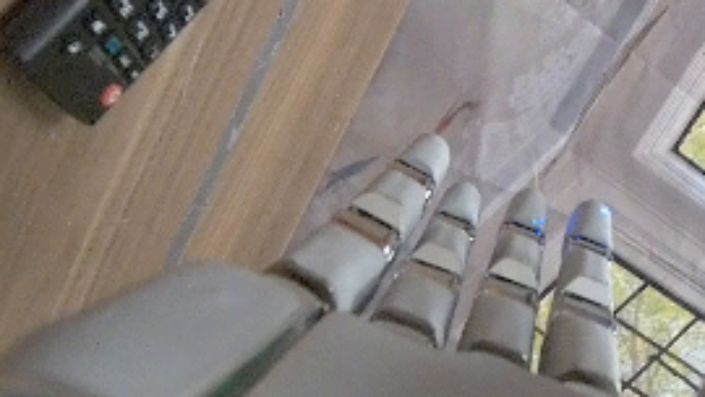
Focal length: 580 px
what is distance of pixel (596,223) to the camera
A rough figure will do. Approx. 7 inches.
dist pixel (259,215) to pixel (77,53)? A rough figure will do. Approx. 12 inches.
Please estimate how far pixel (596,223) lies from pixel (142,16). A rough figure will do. Approx. 6 inches.
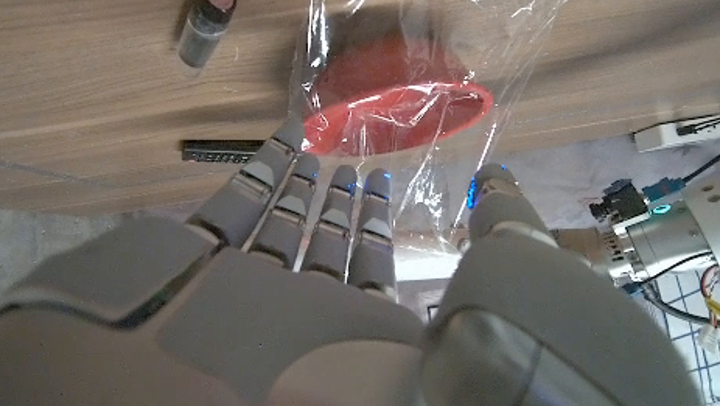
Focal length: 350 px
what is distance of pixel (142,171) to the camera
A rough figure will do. Approx. 19 inches.
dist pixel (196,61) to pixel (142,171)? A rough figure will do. Approx. 13 inches.
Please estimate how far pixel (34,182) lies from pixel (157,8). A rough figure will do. Approx. 17 inches.
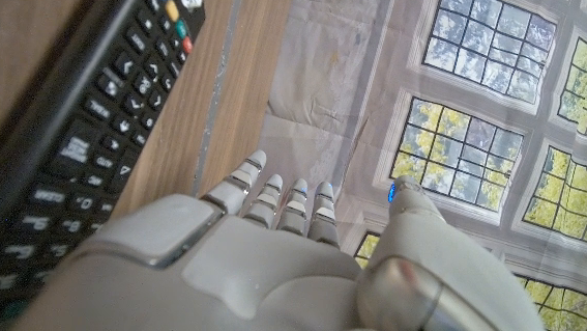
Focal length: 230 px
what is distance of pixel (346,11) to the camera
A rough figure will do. Approx. 19 inches.
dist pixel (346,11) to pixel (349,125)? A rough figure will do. Approx. 9 inches.
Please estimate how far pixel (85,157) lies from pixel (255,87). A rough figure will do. Approx. 12 inches.
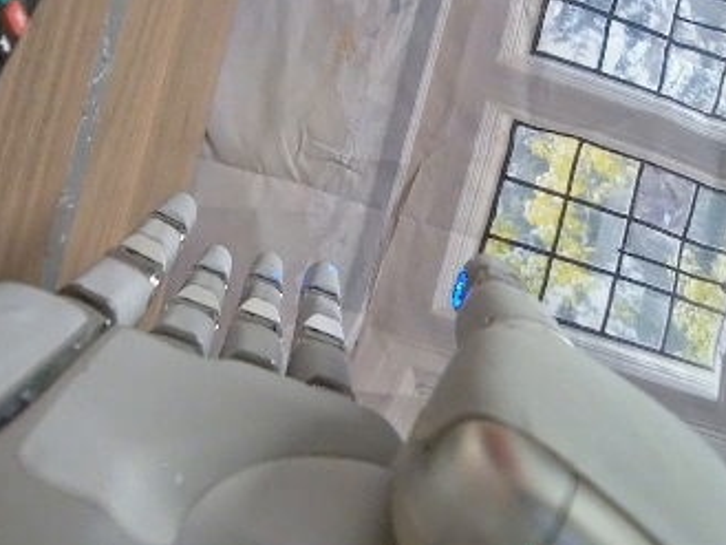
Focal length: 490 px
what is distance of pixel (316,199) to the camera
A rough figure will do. Approx. 19 inches.
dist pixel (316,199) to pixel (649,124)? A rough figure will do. Approx. 13 inches.
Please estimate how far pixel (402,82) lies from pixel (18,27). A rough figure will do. Approx. 16 inches.
